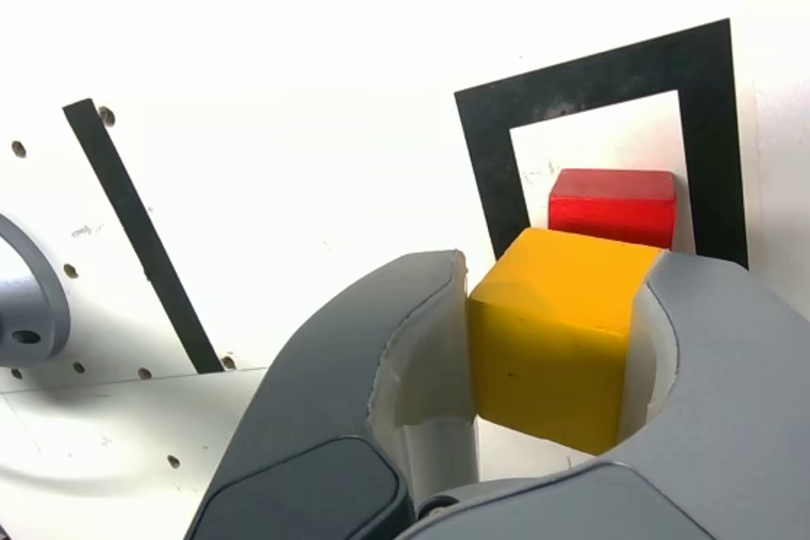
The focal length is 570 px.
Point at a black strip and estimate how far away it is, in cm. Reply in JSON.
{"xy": [138, 227], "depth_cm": 28.8}
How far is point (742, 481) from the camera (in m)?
0.060
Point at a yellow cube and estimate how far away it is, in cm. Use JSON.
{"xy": [555, 334], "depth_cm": 11.4}
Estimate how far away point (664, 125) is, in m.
0.203
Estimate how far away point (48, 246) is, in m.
0.311
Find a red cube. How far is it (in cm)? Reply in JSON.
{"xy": [613, 203], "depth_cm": 18.1}
